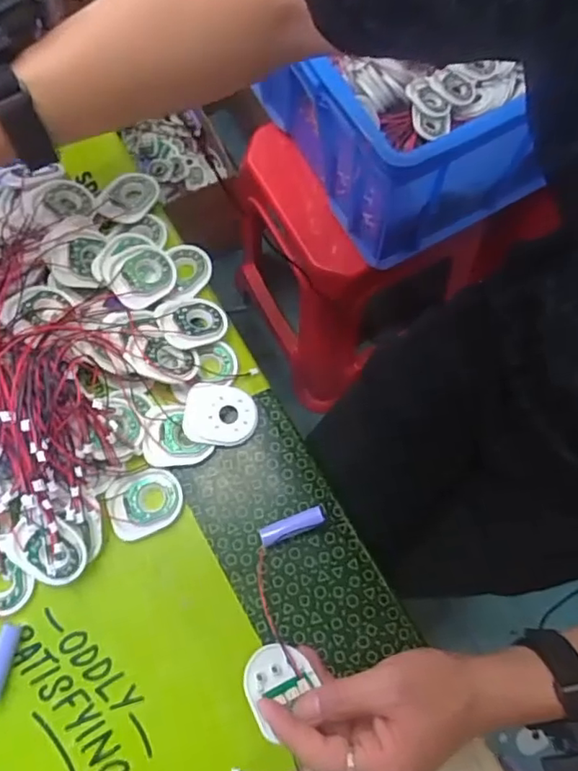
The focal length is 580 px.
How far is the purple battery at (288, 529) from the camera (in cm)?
43.7
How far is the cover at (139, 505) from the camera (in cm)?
44.5
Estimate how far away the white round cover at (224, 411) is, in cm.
46.2
